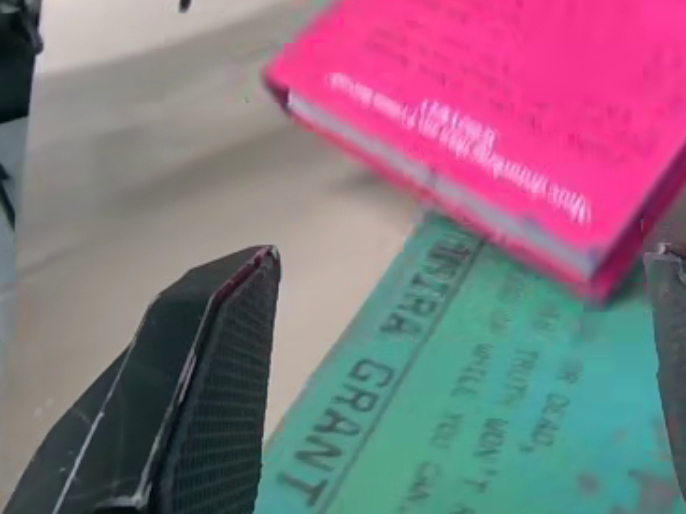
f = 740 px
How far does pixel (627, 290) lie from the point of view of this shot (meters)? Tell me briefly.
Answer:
In camera coordinates, pixel (627, 290) has a depth of 0.252 m.
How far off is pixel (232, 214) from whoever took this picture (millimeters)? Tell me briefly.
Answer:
The range from the camera to pixel (232, 214) is 365 mm.
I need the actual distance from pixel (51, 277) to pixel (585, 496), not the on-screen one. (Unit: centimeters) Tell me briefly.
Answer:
The direct distance between pixel (51, 277) and pixel (585, 496) works out to 26.0 cm.
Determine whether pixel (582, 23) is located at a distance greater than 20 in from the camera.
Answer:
no
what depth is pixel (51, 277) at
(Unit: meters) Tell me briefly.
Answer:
In this image, the depth of pixel (51, 277) is roughly 0.356 m.
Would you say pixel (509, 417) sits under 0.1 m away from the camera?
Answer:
no
